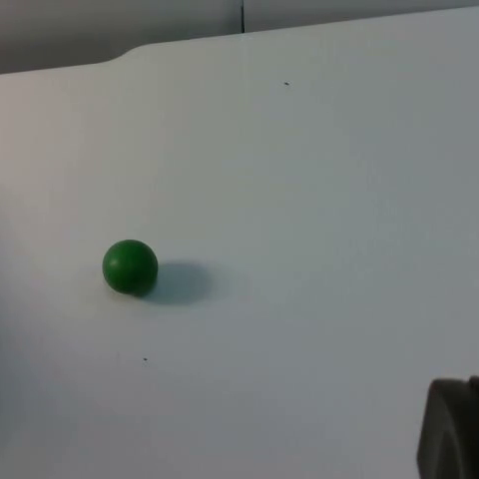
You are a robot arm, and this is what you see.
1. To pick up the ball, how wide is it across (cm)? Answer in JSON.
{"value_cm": 4.2}
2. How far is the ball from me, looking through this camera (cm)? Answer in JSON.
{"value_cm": 45.3}
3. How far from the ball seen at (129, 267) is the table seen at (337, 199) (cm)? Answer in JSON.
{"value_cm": 20.4}
